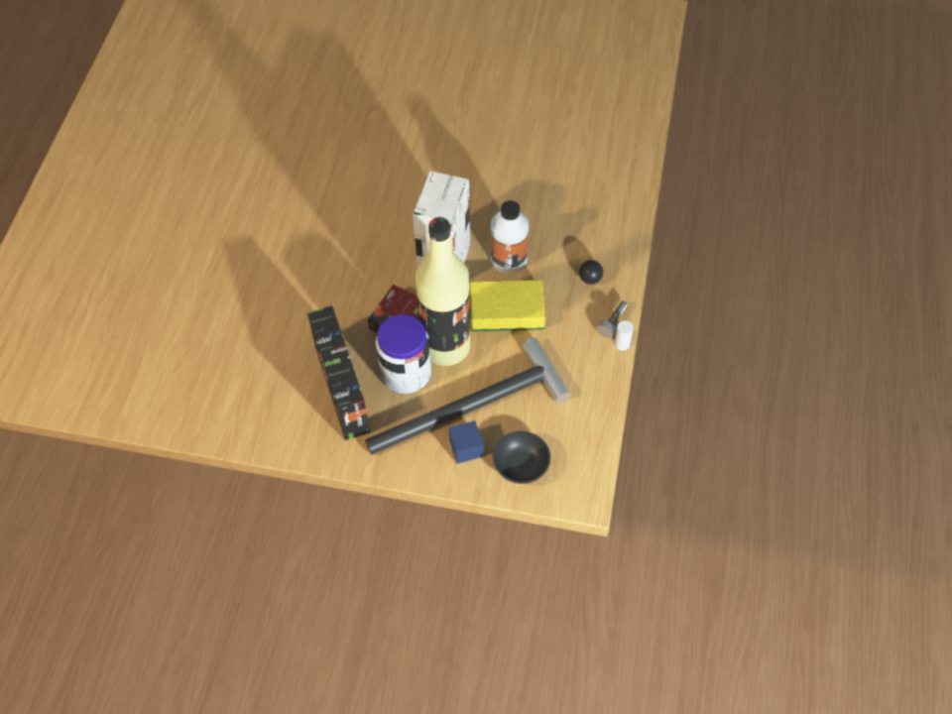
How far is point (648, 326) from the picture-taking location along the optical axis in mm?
2835

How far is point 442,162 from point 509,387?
47.7cm

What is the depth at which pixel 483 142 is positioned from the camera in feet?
6.776

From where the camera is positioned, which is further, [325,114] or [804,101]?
[804,101]

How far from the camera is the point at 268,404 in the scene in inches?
70.60

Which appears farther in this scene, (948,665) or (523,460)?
(948,665)

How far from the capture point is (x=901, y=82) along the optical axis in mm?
3248

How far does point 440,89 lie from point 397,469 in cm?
76.1

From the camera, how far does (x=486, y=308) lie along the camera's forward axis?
6.043ft

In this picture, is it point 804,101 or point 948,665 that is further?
point 804,101

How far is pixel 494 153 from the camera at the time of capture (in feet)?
6.732

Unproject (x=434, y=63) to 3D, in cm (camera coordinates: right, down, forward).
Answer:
(-7.5, -53.7, 216.6)

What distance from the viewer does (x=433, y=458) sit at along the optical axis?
174.3 cm

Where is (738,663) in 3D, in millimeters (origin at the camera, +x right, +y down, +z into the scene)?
(534, 624, 2405)

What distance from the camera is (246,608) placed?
2.474 meters

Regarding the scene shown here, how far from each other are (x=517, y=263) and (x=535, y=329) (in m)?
0.118

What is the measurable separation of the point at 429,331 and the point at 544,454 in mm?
249
